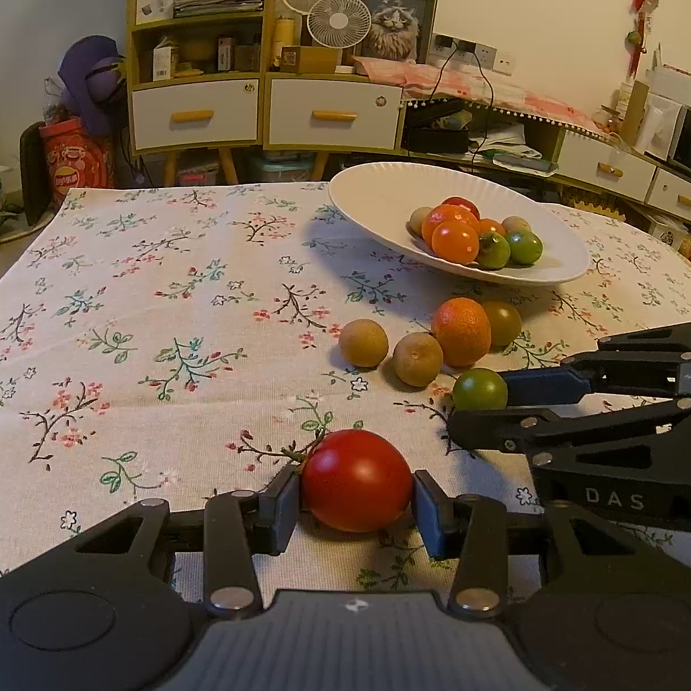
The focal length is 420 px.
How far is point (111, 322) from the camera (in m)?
0.22
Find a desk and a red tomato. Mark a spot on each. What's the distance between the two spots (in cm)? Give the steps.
Desk: pixel (144, 312), depth ≈ 22.9 cm
Red tomato: pixel (356, 479), depth ≈ 13.1 cm
Gap across the image ≈ 14.8 cm
Depth gap = 22.9 - 13.1 = 9.8 cm
Distance = √(gap across the image² + depth gap²) = √(14.8² + 9.8²) = 17.8 cm
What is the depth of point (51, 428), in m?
0.16
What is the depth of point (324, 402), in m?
0.20
